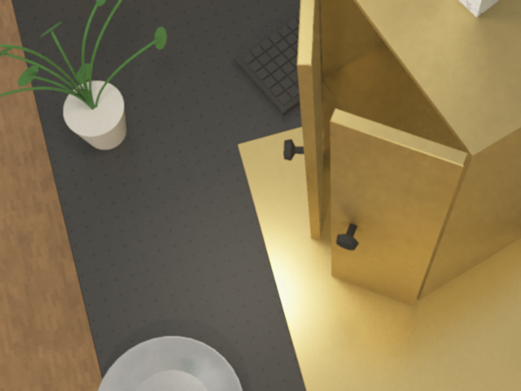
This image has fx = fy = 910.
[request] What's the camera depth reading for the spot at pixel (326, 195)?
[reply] Roughly 1.40 m.
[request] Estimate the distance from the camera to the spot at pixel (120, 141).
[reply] Roughly 1.45 m.
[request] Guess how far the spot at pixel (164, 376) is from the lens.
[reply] Roughly 1.32 m.
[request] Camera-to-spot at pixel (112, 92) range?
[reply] Roughly 1.40 m.
